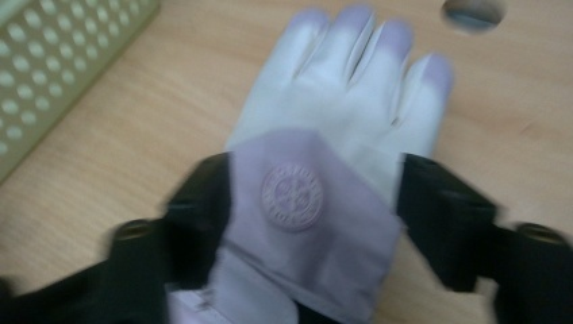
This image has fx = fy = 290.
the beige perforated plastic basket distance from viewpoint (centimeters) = 22.7
